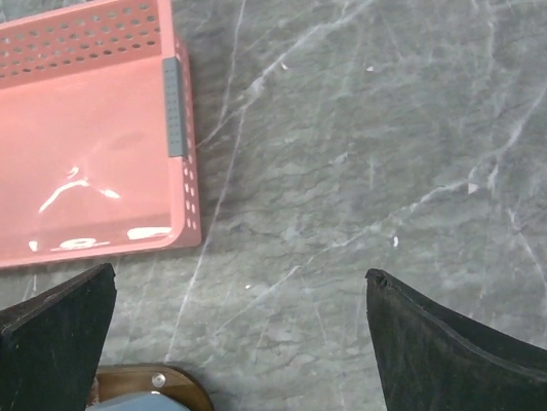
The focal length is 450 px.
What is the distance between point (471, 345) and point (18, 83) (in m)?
0.504

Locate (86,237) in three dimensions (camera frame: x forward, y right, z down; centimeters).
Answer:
(41.4, -17.8, 3.1)

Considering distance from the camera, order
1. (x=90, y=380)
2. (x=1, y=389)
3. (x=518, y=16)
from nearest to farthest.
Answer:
(x=1, y=389) < (x=90, y=380) < (x=518, y=16)

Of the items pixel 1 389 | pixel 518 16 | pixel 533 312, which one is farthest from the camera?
pixel 518 16

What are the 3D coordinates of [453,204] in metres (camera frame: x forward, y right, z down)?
(0.368, 0.145, 0.000)

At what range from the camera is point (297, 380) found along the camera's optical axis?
14.24 inches

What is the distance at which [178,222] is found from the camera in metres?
0.315

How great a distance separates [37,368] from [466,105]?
376mm

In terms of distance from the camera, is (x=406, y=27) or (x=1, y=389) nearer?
(x=1, y=389)

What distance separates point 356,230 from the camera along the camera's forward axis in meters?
0.376

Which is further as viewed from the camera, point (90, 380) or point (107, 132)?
point (107, 132)

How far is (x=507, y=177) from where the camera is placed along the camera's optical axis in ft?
1.196

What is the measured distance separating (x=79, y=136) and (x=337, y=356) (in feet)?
1.045

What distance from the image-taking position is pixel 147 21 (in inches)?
15.40

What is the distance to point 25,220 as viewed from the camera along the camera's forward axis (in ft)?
1.407

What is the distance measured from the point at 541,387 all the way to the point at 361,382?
320 millimetres

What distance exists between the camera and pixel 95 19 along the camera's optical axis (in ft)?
1.248

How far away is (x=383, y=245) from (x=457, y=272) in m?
0.061

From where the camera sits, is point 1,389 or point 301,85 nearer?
point 1,389

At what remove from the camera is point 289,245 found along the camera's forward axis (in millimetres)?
383

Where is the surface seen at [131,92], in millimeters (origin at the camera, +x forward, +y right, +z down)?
(433, -139, -110)

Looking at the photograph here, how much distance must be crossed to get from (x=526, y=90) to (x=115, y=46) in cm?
36.4

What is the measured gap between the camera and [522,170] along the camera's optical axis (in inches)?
14.32
